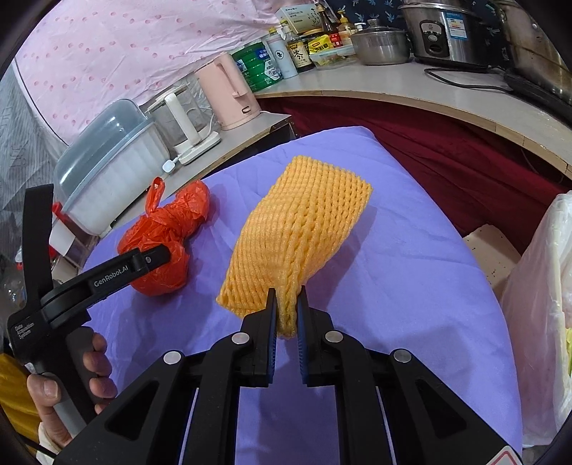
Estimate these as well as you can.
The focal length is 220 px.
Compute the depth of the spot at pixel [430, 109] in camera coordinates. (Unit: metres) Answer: approx. 0.229 metres
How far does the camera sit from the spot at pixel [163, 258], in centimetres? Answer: approx. 17.0 centimetres
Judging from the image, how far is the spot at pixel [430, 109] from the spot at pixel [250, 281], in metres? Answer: approx. 0.328 metres
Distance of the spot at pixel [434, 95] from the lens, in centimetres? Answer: approx. 23.0 centimetres
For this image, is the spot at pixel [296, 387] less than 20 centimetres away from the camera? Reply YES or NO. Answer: YES
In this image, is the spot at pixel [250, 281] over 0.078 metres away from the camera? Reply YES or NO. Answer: YES
